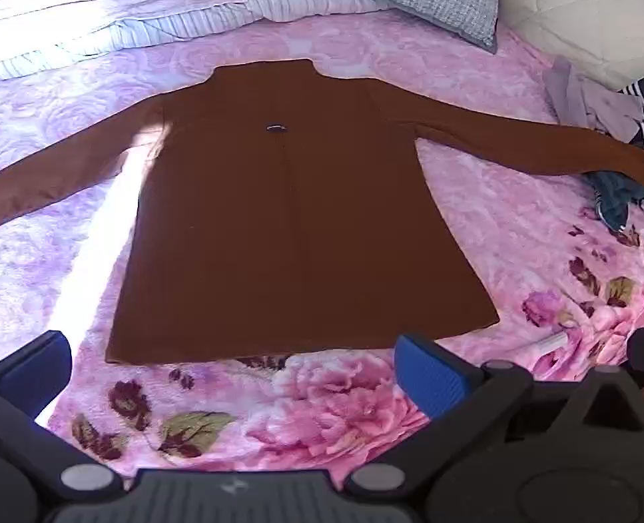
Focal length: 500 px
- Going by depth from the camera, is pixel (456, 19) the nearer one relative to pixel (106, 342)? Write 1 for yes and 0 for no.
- 0
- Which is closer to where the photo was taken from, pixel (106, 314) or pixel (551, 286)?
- pixel (106, 314)
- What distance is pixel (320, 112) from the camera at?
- approximately 30.8 in
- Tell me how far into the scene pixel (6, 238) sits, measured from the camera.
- approximately 22.4 in
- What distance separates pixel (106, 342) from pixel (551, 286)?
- approximately 21.7 in
